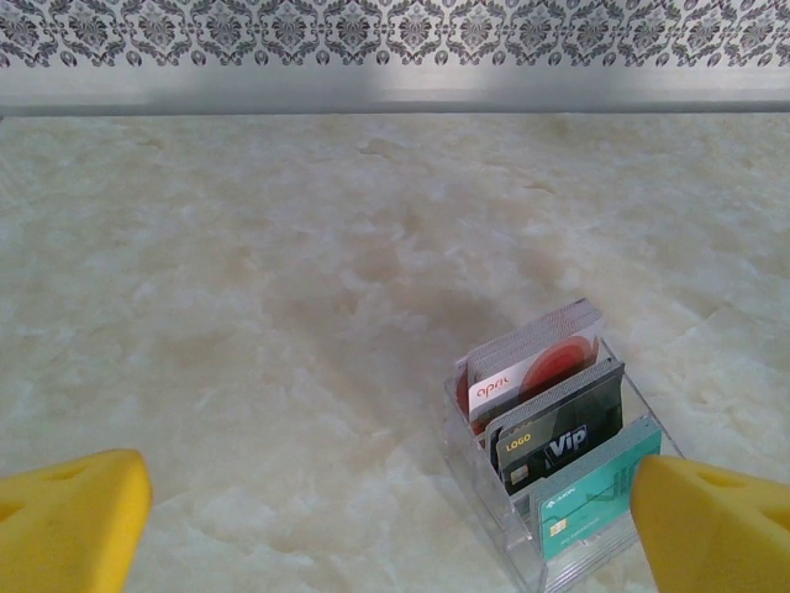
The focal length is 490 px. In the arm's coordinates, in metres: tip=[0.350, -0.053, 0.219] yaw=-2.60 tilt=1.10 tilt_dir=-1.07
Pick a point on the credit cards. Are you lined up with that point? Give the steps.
Credit cards: pixel (562, 433)
Where the gripper would land if it went straight down: below the picture
Error right in the picture: about 0.107 m
Error up in the picture: about 0.072 m
Picture right, in the arm's axes = (cos(yaw), sin(yaw)) = (cos(-2.60), sin(-2.60)) = (-0.857, -0.516)
Picture up, in the arm's axes = (-sin(yaw), cos(yaw)) = (0.516, -0.857)
Move = error right * picture right + error up * picture up = 0.107 * (-0.857, -0.516) + 0.072 * (0.516, -0.857) = (-0.055, -0.117) m
Target = tip + move = (0.350, -0.053) + (-0.055, -0.117) = (0.295, -0.170) m
Length of the move = sqrt((-0.055)^2 + (-0.117)^2) = 0.129 m
Lined up (within 0.02 m)? 0.129 >= 0.02, so no
